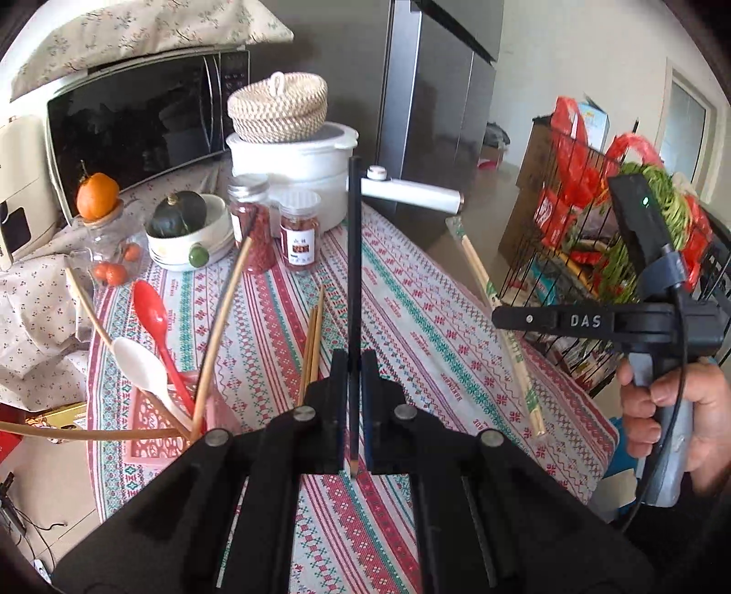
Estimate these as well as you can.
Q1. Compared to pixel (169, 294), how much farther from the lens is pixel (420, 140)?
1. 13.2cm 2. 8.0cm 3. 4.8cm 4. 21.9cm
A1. 4

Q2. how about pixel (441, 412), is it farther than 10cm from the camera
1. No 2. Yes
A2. 2

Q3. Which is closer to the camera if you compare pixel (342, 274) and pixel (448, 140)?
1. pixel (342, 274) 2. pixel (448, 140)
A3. 1

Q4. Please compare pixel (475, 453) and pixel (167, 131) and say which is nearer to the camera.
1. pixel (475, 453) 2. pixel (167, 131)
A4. 1

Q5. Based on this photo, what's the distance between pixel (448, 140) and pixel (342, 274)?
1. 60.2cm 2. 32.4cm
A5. 1

